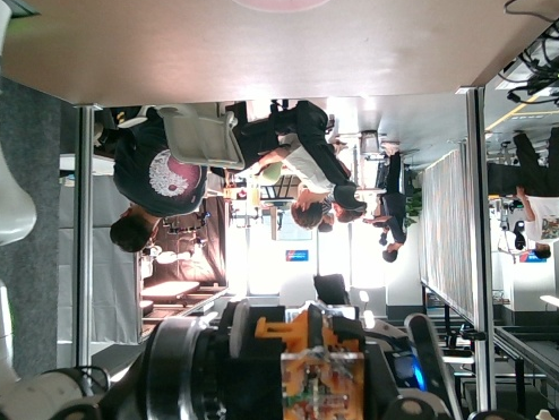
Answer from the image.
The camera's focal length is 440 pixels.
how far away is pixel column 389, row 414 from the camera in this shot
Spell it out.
One hundred eight millimetres.
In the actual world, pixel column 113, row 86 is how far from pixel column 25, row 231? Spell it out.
Five hundred fifty-nine millimetres.
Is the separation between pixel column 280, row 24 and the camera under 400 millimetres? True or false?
False.
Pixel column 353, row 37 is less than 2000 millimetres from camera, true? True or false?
True.
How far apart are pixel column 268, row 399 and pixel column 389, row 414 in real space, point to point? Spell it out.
Thirty-six millimetres.
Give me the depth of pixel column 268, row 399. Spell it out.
One hundred twenty-seven millimetres.
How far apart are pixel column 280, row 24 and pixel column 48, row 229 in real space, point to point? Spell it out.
Nine hundred five millimetres.
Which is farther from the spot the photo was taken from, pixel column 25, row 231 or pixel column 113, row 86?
Pixel column 113, row 86.
